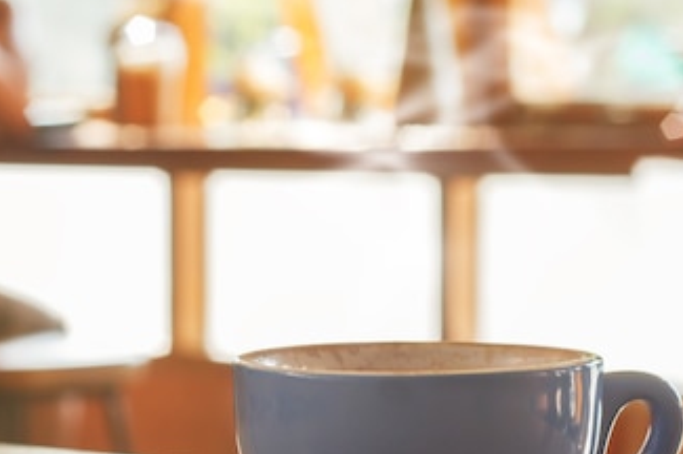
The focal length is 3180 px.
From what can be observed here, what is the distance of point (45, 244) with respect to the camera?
6.86 m

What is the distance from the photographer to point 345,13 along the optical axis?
243 inches

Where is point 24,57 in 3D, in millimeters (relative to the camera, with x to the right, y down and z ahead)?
(-558, -298, 5576)

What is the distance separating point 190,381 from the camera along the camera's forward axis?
21.2ft

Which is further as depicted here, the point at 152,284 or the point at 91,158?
the point at 152,284

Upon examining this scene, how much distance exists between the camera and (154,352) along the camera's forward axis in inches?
258

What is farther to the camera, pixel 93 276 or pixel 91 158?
pixel 93 276

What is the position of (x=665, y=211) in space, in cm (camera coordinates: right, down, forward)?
(56, -3, 555)

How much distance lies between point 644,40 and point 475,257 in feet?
1.86

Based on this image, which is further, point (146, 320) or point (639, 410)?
point (146, 320)

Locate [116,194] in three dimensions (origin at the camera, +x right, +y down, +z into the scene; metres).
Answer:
(-0.47, -0.07, 6.67)

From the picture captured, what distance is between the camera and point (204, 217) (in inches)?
255

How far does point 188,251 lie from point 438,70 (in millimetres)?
817

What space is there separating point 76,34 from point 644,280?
5.77 ft

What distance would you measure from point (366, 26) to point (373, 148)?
0.86 meters

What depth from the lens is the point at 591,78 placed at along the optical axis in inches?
225

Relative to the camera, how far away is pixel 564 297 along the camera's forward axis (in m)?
5.76

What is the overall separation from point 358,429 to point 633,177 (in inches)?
163

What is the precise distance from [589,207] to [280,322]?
2.98 feet

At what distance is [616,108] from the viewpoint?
5.64 metres

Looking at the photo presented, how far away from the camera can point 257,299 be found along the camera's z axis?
640 cm
